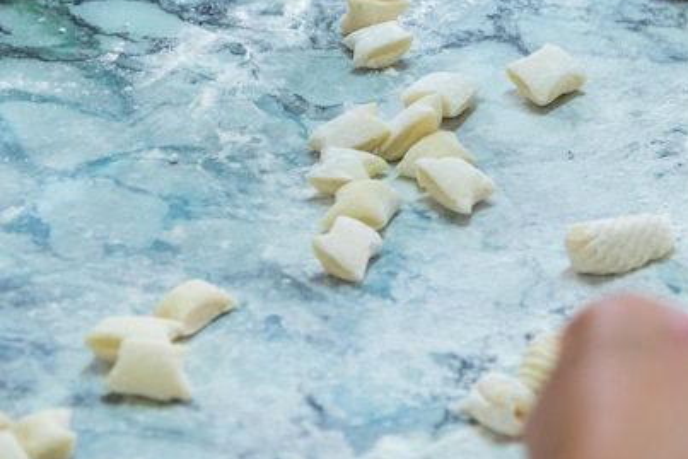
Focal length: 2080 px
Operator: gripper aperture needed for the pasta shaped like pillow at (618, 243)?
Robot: 17 mm
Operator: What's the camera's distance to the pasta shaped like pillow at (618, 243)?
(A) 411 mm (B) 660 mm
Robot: B
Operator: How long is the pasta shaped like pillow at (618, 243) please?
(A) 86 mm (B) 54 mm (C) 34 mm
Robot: C
